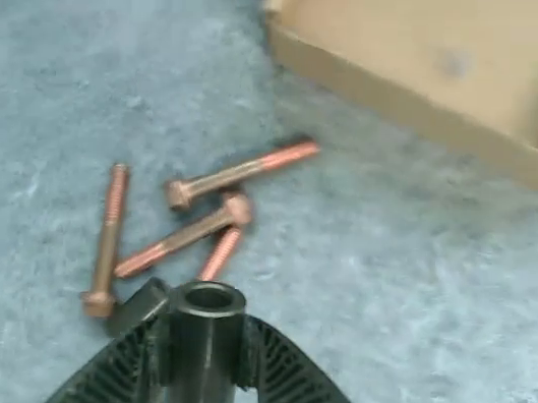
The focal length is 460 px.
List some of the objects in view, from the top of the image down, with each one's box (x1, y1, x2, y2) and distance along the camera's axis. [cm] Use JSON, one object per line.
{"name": "copper bolt", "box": [165, 140, 320, 210], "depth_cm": 21.3}
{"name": "copper bolt", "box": [81, 164, 129, 318], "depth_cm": 22.2}
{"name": "copper bolt", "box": [115, 193, 252, 278], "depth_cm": 20.7}
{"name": "copper bolt", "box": [197, 226, 243, 281], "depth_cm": 21.7}

